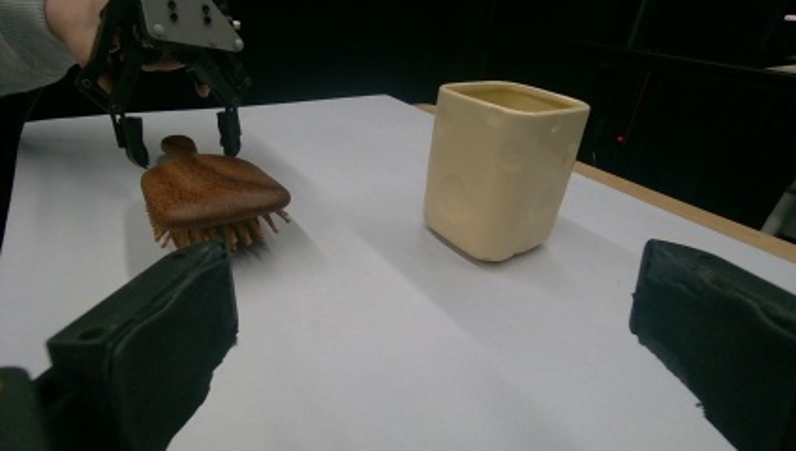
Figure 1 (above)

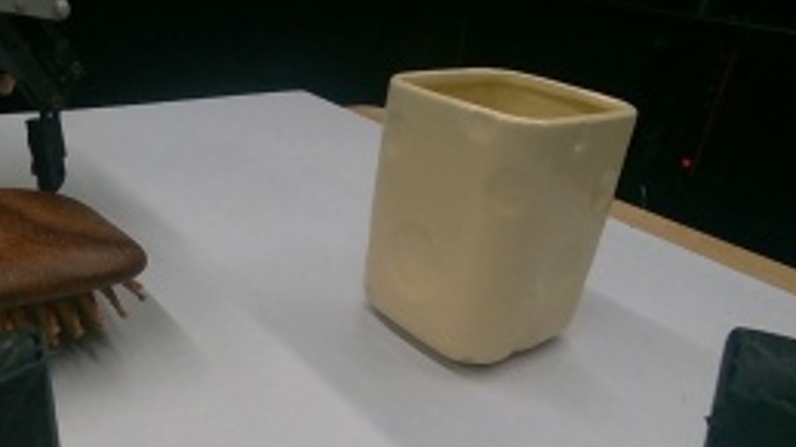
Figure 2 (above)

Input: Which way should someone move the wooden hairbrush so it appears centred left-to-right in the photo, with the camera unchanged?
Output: Right.
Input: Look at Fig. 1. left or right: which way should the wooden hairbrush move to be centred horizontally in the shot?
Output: Right.
